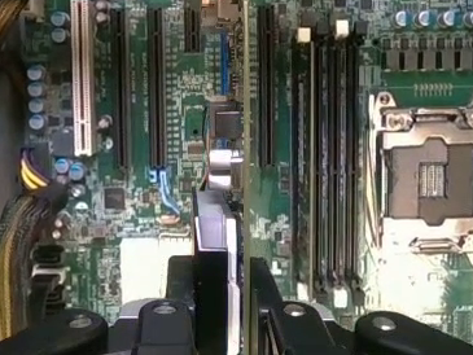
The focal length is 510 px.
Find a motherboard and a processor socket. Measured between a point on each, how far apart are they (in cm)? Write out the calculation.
Motherboard: pixel (410, 182), depth ≈ 29.0 cm
Processor socket: pixel (436, 156), depth ≈ 28.8 cm
Offset across the image ≈ 2.1 cm
Depth offset = 29.0 - 28.8 = 0.2 cm
Distance = √(offset across the image² + depth offset²) = √(2.1² + 0.2²) = 2.1 cm
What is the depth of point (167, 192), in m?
0.293
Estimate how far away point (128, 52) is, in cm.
28.7
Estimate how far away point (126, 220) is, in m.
0.295
